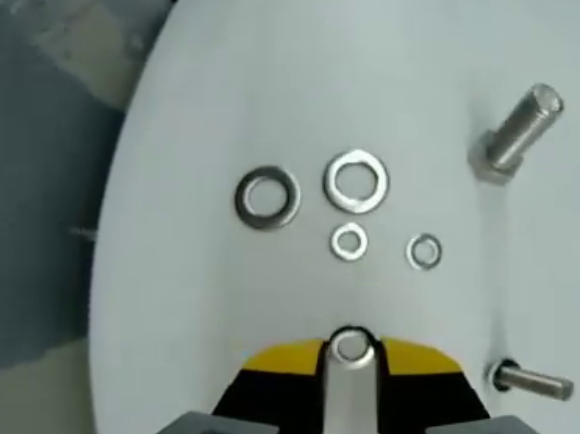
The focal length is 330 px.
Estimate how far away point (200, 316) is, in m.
0.152
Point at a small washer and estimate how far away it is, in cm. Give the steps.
Location: (349, 228)
Endpoints: (348, 222), (348, 261)
Size in the image = 261 − 222 = 39 px
Physical size ≈ 2.0 cm
Depth = focal length × physical size ÷ size in the image = 330 × 2.0 ÷ 39 = 16.9 cm
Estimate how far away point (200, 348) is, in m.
0.146
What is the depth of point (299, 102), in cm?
19.4
